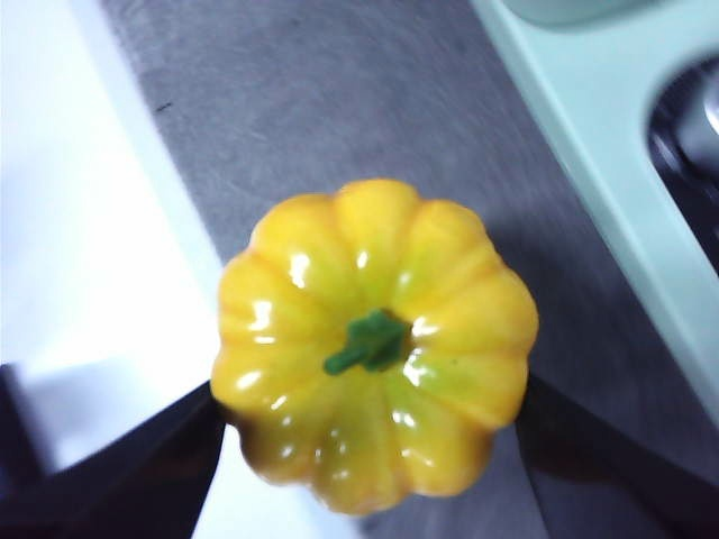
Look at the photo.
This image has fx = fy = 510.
Is the pumpkin's width bigger than 0.04 meters?
yes

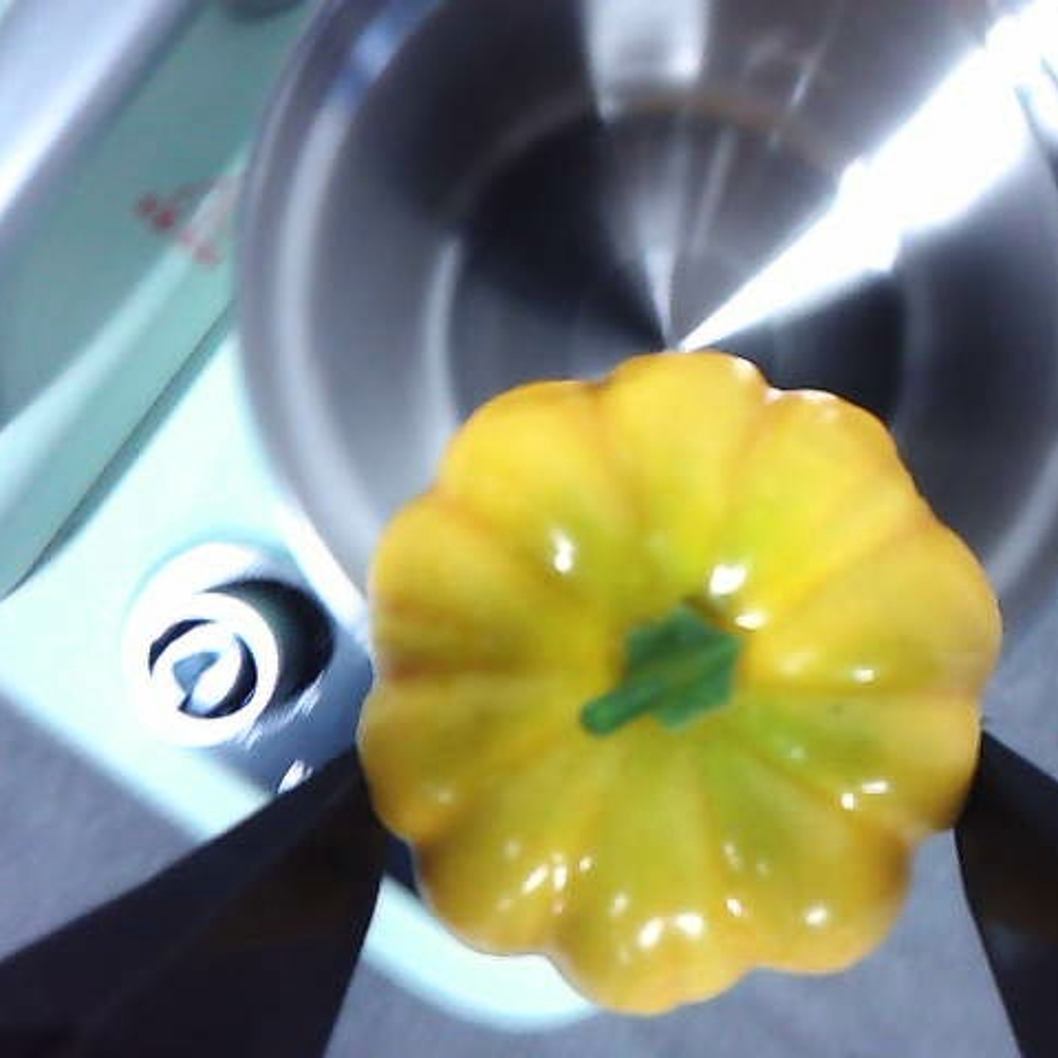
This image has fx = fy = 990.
Is the yellow-orange pumpkin's width bigger than 0.029 meters?
yes

